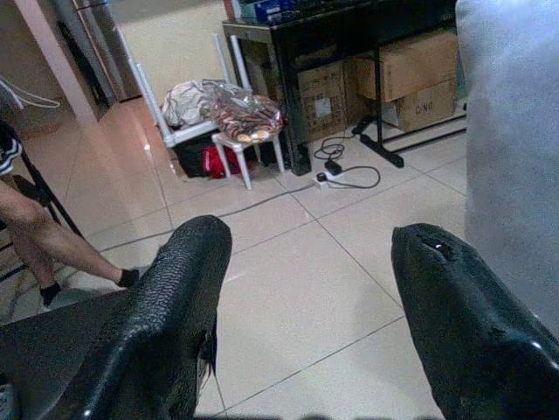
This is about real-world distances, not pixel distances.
Going straight from the spot at (319, 346) to the spot at (168, 137) covers 49.5 in.
Between the spot at (176, 270) and the spot at (358, 397), the one closer to the camera is the spot at (176, 270).
As far as I can tell, the spot at (227, 111) is 62.0 in from the camera.
From the viewpoint of this photo, the spot at (472, 262) is 2.7 in away.
The range offset of the spot at (168, 137) beyond the spot at (319, 346) is 29.7 in.
The estimated depth of the spot at (53, 241) from the camera is 41.8 in.
The segment joining the spot at (176, 270) and the spot at (472, 262) has a length of 2.2 in.
